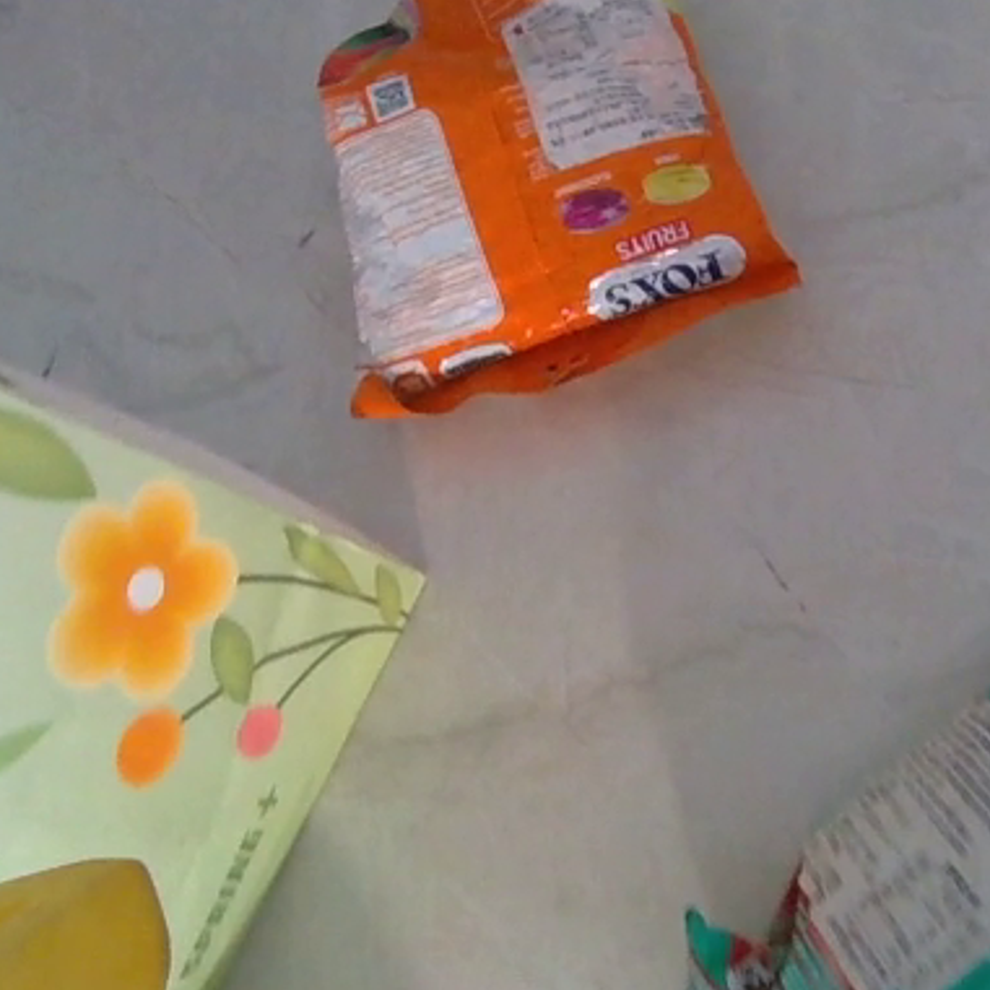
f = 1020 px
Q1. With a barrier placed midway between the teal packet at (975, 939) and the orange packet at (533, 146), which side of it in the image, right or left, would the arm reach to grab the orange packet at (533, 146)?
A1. left

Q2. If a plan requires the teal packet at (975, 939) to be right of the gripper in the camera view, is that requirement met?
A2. yes

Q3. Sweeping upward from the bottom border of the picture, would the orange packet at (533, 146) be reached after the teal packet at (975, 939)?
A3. yes

